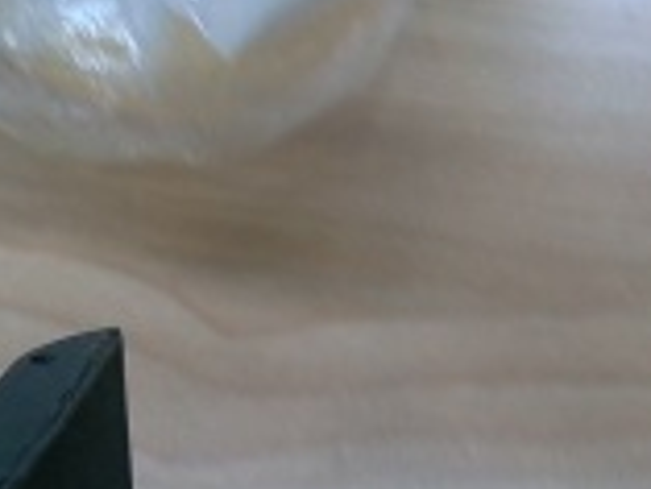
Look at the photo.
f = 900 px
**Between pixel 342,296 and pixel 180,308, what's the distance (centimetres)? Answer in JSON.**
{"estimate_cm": 2.8}

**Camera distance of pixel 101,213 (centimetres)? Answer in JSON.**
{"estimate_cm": 17.4}

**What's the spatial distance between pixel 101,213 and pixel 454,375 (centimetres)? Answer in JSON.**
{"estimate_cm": 7.5}

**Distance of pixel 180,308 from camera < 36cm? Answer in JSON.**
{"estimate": true}

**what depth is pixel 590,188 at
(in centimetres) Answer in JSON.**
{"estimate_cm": 16.9}

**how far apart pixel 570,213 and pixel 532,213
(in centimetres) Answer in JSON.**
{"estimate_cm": 0.7}

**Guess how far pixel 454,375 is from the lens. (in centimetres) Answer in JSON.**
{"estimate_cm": 14.5}

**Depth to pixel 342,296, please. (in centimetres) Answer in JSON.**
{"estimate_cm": 15.7}

